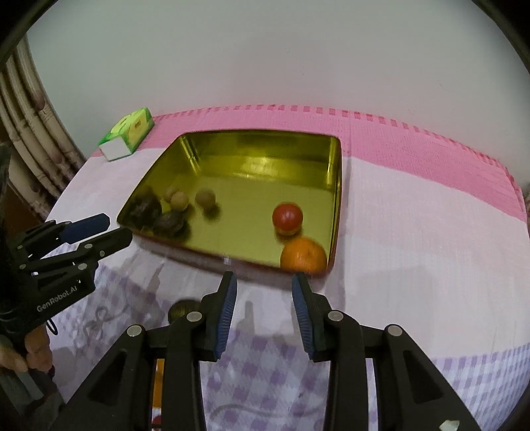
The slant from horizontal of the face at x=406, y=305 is 0 deg.
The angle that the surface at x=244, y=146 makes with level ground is 89 deg.
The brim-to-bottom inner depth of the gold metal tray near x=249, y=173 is 4.4 cm.
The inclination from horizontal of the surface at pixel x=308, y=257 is 11 deg.
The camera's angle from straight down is 36 deg.
